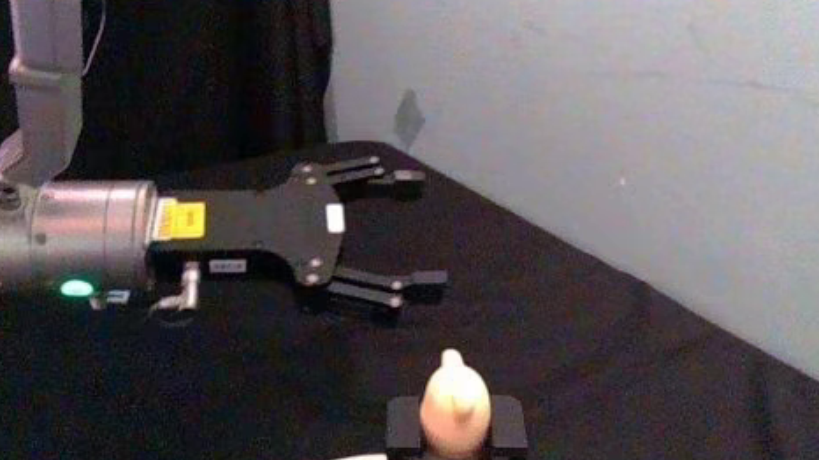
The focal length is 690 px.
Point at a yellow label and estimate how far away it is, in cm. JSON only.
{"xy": [181, 220], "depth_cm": 35.1}
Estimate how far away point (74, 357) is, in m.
0.461
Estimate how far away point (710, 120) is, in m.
0.483
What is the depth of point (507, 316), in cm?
51.8
